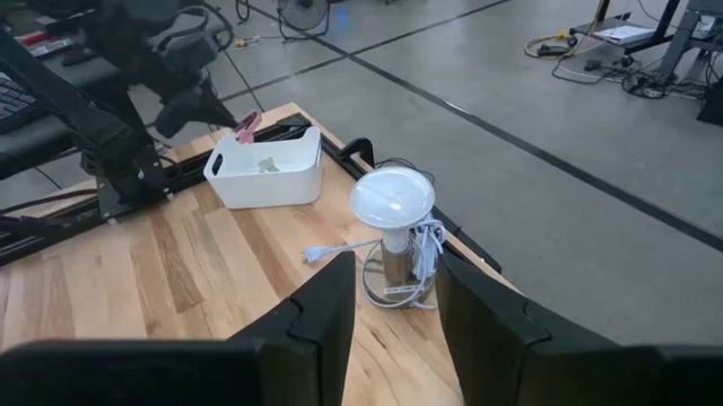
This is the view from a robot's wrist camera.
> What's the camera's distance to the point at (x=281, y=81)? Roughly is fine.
about 3.2 m
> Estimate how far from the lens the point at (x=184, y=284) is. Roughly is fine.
about 0.6 m
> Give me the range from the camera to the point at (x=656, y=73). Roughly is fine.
about 2.6 m
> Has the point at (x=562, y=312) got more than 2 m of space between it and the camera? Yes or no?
no
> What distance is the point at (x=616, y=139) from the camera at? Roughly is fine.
about 2.1 m
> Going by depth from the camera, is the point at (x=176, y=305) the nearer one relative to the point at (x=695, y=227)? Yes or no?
yes
